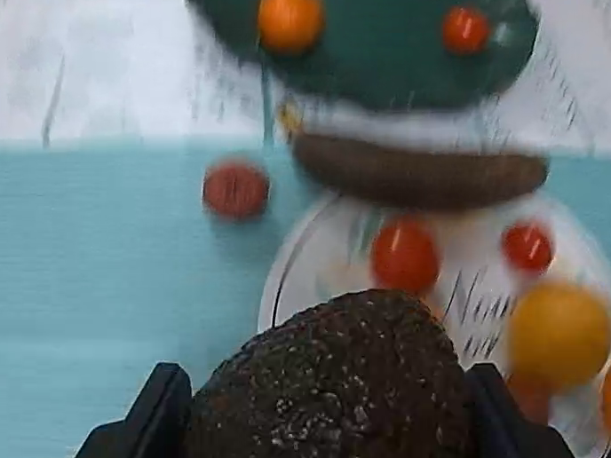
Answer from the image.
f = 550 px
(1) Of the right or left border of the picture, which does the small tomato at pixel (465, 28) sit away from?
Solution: left
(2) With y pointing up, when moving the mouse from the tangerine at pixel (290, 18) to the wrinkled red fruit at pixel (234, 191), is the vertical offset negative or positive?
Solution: negative
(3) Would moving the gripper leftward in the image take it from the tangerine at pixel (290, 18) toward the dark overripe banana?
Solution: no
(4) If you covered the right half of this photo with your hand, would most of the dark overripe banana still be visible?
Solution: no
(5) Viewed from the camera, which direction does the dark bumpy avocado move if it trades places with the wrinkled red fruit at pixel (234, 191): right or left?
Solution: left
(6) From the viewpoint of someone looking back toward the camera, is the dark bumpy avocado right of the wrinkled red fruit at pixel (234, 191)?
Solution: no
